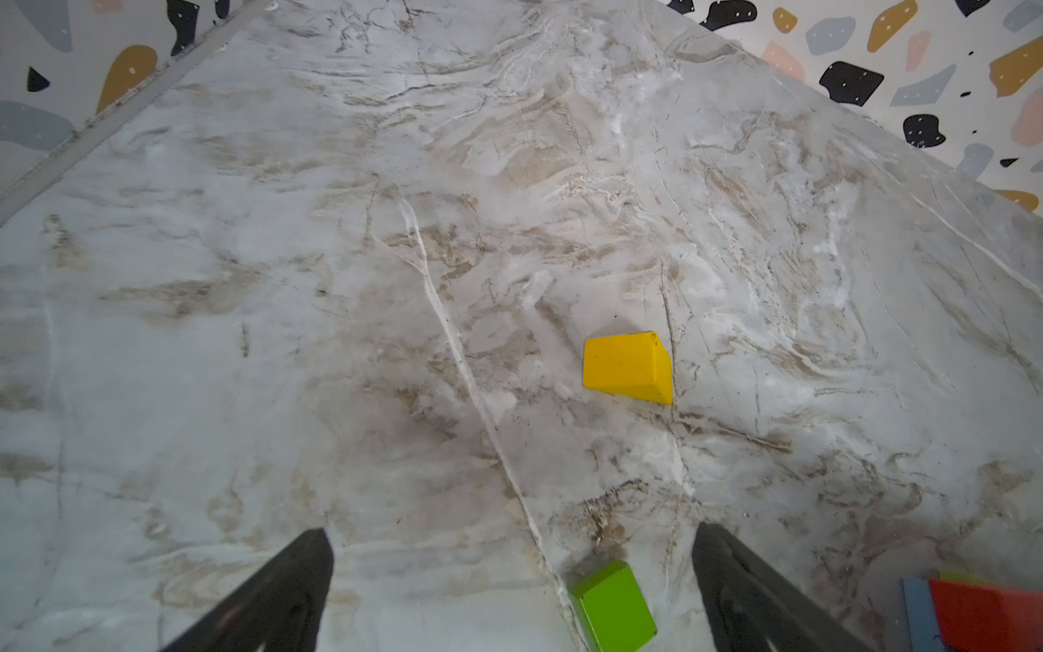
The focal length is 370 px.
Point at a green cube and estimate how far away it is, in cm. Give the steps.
Pixel: (610, 605)
Edges: (584, 623), (642, 597)
Span in the image = √((642 − 584)² + (623 − 597)²) = 64 px
Physical span ≈ 3.0 cm
Depth = focal length × physical span / span in the image = 370 × 3.0 / 64 = 17.3 cm
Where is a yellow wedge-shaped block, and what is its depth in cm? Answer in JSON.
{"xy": [628, 368], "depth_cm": 20.4}
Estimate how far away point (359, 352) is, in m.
0.196
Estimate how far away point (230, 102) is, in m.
0.229
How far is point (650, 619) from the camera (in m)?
0.170
